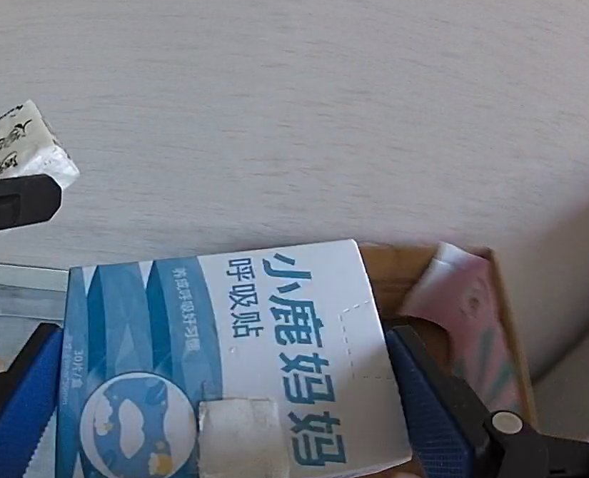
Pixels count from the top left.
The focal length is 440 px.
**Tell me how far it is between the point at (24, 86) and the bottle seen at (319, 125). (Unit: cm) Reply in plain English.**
I'd need a view that shows the bottle, and this one doesn't.

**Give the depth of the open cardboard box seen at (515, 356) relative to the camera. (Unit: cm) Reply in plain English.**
Depth: 28.1 cm.

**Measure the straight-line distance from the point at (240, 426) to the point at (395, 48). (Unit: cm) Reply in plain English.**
Approximately 22.0 cm.

